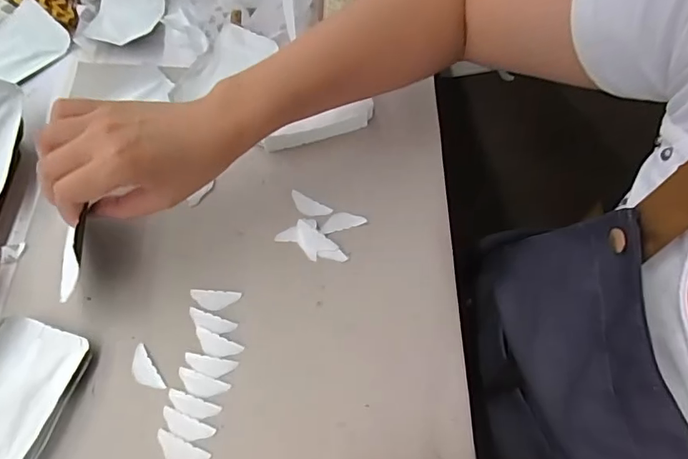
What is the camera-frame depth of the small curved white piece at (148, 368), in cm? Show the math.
Edge pixels: (138, 344), (163, 390)
Actual size parallel to the image plane: about 4.0 cm
Apparent size = sqrt((163 - 138)^2 + (390 - 344)^2) = 52 px
Focal length: about 470 px
Distance from the camera = focal length * actual size / apparent size = 470 * 4.0 / 52 = 36.2 cm
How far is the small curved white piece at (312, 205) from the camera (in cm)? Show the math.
Edge pixels: (291, 193), (331, 213)
Actual size parallel to the image plane: about 4.0 cm
Apparent size = sqrt((331 - 291)^2 + (213 - 193)^2) = 45 px
Distance from the camera = focal length * actual size / apparent size = 470 * 4.0 / 45 = 41.8 cm
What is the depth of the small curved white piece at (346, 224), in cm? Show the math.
Edge pixels: (320, 229), (366, 218)
Actual size parallel to the image plane: about 4.2 cm
Apparent size = sqrt((366 - 320)^2 + (229 - 218)^2) = 47 px
Distance from the camera = focal length * actual size / apparent size = 470 * 4.2 / 47 = 42.0 cm
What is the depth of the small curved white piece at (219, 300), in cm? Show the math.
Edge pixels: (190, 295), (241, 297)
Actual size parallel to the image plane: about 4.1 cm
Apparent size = sqrt((241 - 190)^2 + (297 - 295)^2) = 51 px
Distance from the camera = focal length * actual size / apparent size = 470 * 4.1 / 51 = 37.8 cm
